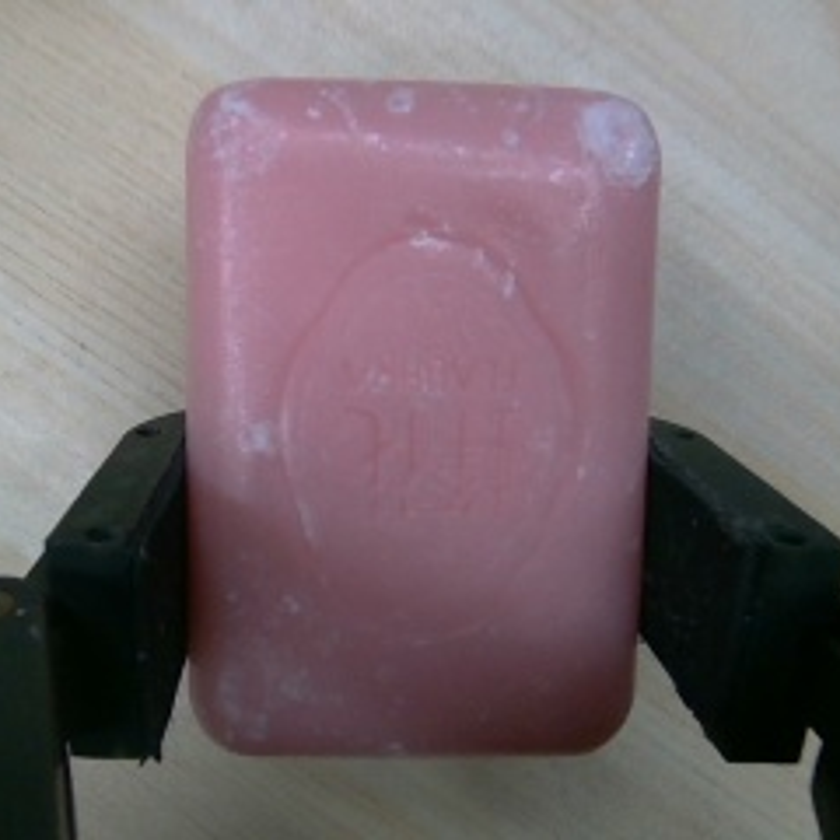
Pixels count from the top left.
**Along its longest axis, how long is the pink soap bar (inches)? Leave out the unit.**
2.8

**To pick up the pink soap bar, how wide is it across (inches)? Leave out the unit.**
1.9

